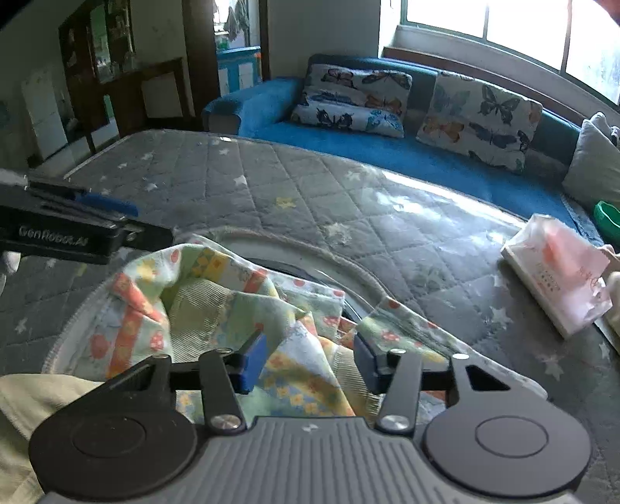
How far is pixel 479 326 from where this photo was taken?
0.211m

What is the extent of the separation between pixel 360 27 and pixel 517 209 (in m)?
1.386

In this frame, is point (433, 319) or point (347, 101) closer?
point (433, 319)

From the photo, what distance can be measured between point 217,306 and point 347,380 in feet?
0.341

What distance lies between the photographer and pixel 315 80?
143.9 cm

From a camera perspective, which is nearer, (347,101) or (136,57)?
(347,101)

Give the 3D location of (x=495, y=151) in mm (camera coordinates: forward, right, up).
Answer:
(1169, 959, 603)

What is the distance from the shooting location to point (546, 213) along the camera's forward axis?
3.002 feet

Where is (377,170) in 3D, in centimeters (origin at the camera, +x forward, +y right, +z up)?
(38.6, 9.7, 13.9)

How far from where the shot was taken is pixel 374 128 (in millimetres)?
1319

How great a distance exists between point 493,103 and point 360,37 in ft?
2.904

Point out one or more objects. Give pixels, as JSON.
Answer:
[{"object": "cream cloth", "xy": [23, 419]}]

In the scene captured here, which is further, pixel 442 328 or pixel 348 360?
pixel 442 328

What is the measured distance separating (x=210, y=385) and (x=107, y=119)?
4.671m

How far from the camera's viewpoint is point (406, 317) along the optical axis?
0.221 m

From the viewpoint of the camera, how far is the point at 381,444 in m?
0.049

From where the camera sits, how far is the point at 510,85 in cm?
125.4

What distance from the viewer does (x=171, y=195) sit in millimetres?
350
